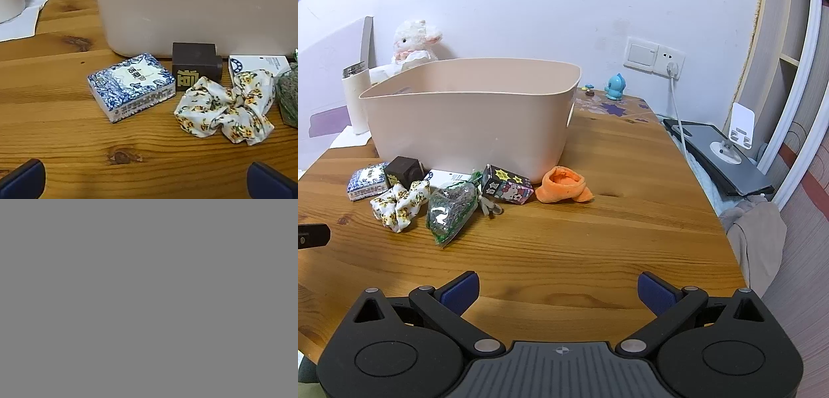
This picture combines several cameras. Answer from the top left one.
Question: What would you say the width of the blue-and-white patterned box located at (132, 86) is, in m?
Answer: The span of the blue-and-white patterned box located at (132, 86) from edge to edge is 0.067 m.

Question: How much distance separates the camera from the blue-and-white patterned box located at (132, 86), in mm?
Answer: The blue-and-white patterned box located at (132, 86) lies at roughly 260 mm from the camera.

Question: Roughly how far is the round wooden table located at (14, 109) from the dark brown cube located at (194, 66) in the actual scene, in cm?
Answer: Measured in 3D, the distance from the round wooden table located at (14, 109) to the dark brown cube located at (194, 66) is 17.3 cm.

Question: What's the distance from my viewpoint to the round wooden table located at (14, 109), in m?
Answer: The range from the camera to the round wooden table located at (14, 109) is 0.278 m.

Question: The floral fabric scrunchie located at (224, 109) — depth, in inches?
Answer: The z-distance from the camera to the floral fabric scrunchie located at (224, 109) is 9.3 in.

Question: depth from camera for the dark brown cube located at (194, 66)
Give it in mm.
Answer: The camera is separated from the dark brown cube located at (194, 66) by 267 mm.

